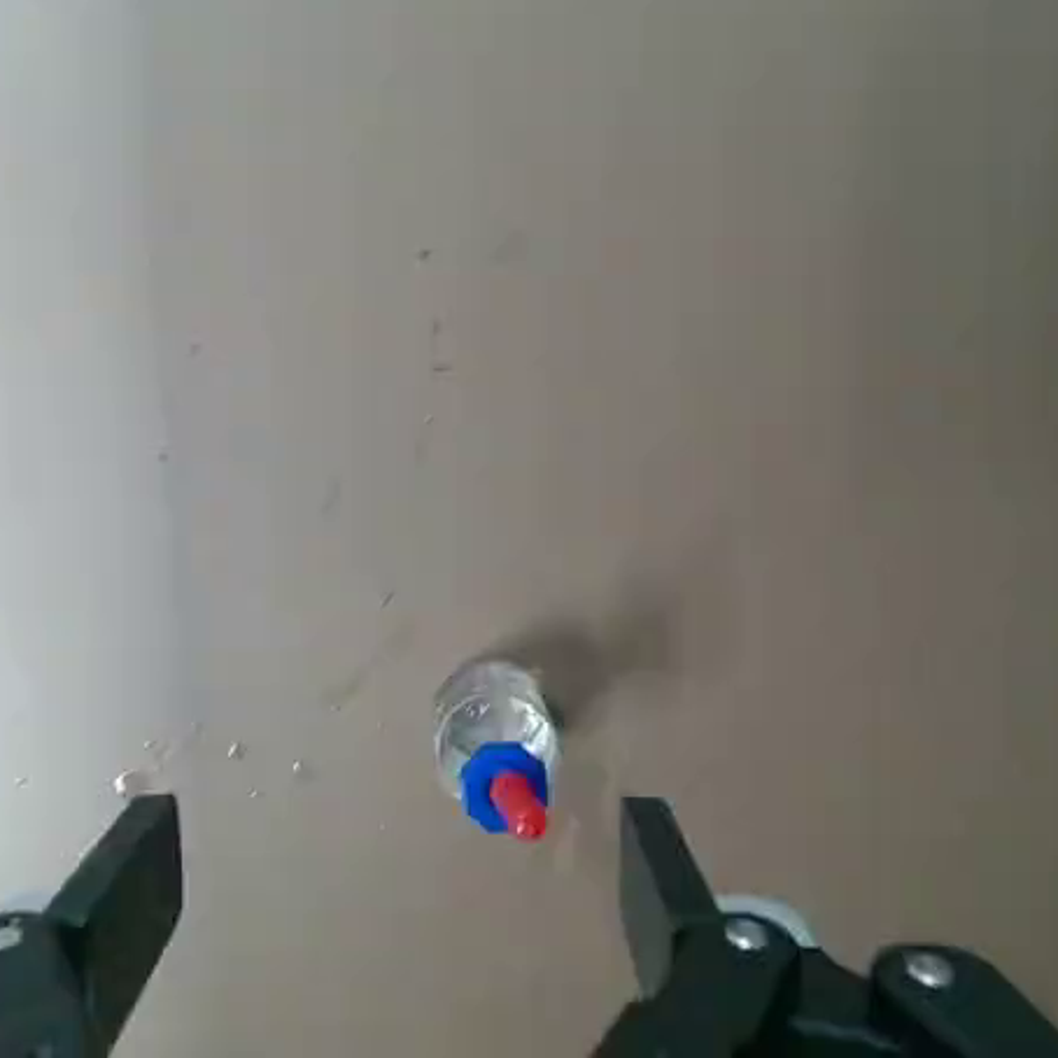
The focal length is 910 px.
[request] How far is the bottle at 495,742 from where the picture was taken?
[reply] 36.7 cm, roughly.
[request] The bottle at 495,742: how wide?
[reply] The bottle at 495,742: about 5.5 cm.
